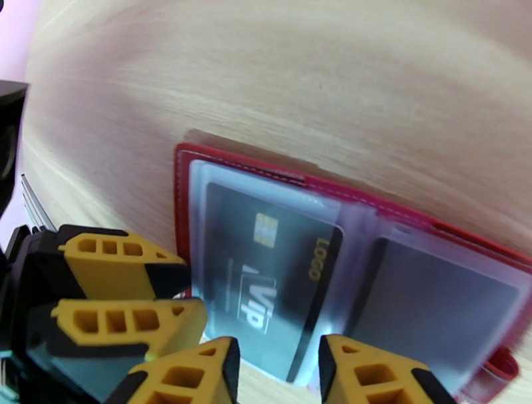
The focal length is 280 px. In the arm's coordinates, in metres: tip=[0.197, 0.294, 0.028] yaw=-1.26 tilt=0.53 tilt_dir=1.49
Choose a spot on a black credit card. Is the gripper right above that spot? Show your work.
Black credit card: at (270, 256)
Where the gripper would land: (302, 323)
Error right in the image ≈ -0.013 m
Error up in the image ≈ 0.027 m
Image right, in the arm's axes = (cos(yaw), sin(yaw)) = (cos(-1.26), sin(-1.26)) = (0.306, -0.952)
Image up, in the arm's axes = (-sin(yaw), cos(yaw)) = (0.952, 0.306)
Move = error right × image right + error up × image up = -0.013 × (0.306, -0.952) + 0.027 × (0.952, 0.306) = (0.022, 0.021) m
Goal = tip + move = (0.197, 0.294) + (0.022, 0.021) = (0.219, 0.315) m
Distance to move = √(0.022² + 0.021²) = 0.030 m
Lined up (within 0.02 m)? 0.030 ≥ 0.02, so no
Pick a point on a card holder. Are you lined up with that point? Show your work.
Card holder: at (298, 257)
Where the gripper would land: (302, 323)
Error right in the image ≈ -0.002 m
Error up in the image ≈ 0.029 m
Image right, in the arm's axes = (cos(yaw), sin(yaw)) = (cos(-1.26), sin(-1.26)) = (0.306, -0.952)
Image up, in the arm's axes = (-sin(yaw), cos(yaw)) = (0.952, 0.306)
Move = error right × image right + error up × image up = -0.002 × (0.306, -0.952) + 0.029 × (0.952, 0.306) = (0.027, 0.011) m
Goal = tip + move = (0.197, 0.294) + (0.027, 0.011) = (0.224, 0.305) m
Distance to move = √(0.027² + 0.011²) = 0.029 m
Lined up (within 0.02 m)? 0.029 ≥ 0.02, so no
